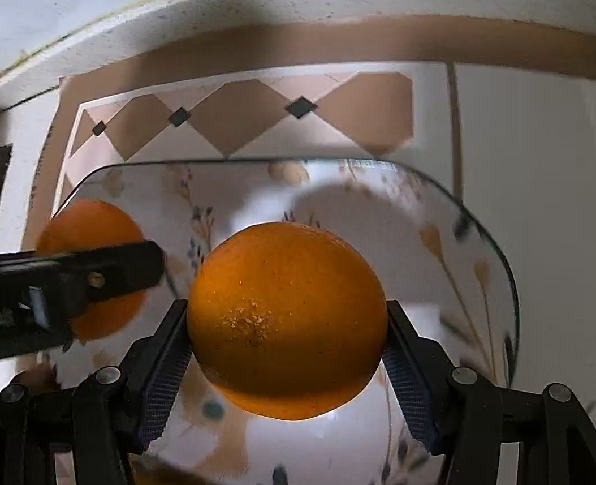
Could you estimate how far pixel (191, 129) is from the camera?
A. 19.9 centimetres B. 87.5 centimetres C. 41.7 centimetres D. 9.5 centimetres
A.
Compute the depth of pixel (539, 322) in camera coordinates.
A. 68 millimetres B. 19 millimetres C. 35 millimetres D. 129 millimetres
D.
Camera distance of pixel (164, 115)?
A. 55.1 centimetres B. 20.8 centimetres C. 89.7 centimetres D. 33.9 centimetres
B.
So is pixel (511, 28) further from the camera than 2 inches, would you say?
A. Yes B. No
A.
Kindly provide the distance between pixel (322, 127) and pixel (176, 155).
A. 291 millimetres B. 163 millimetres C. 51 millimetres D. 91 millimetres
D.
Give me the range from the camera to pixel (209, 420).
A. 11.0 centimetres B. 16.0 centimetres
B.
